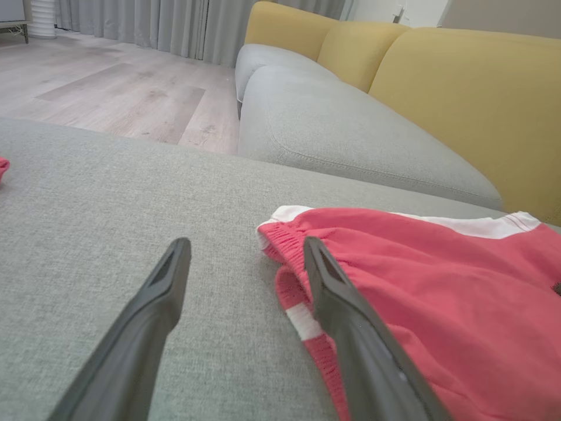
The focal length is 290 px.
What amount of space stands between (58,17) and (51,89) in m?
2.358

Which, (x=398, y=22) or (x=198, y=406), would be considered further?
(x=398, y=22)

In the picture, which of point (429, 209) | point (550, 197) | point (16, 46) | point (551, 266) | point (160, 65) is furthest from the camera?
point (160, 65)

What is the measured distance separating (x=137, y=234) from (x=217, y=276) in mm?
63

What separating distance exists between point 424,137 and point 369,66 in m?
0.951

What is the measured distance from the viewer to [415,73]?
1.196 meters

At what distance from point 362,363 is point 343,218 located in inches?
6.10

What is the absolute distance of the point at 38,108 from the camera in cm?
114.5

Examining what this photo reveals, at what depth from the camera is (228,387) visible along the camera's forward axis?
0.403ft

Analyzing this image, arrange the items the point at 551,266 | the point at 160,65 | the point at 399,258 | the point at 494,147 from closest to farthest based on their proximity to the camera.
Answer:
the point at 399,258 → the point at 551,266 → the point at 494,147 → the point at 160,65

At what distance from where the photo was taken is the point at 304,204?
10.86 inches

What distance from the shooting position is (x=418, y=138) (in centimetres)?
76.8

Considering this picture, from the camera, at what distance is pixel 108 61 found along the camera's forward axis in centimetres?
216.3

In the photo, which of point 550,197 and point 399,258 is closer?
point 399,258

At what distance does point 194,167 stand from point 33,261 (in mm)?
174

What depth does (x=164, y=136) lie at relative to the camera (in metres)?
1.244

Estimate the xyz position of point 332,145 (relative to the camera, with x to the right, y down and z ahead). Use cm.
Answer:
(10.1, -12.7, 58.4)

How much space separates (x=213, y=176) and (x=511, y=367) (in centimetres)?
25.1

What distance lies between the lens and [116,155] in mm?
271

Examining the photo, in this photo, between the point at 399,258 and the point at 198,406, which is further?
the point at 399,258

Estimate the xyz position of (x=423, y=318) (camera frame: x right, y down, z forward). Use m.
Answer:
(0.074, 0.056, 0.153)

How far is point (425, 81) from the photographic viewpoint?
1128 millimetres

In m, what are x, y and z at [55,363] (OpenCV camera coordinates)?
(-0.097, 0.067, 0.108)
